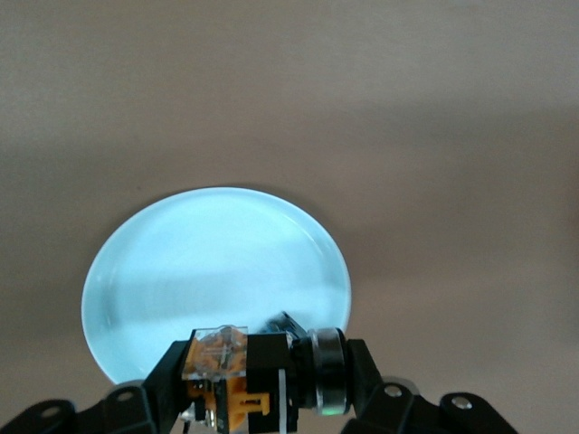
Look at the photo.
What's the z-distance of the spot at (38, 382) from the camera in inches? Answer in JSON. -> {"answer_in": 10.1}
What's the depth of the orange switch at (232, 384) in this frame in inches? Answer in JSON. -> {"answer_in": 5.1}
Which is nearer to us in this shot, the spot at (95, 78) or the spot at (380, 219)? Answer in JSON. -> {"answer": "spot at (95, 78)"}
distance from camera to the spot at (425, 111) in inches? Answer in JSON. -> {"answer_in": 10.0}
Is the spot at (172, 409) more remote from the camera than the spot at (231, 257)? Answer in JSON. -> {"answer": false}
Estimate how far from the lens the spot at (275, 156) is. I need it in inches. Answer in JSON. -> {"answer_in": 9.5}
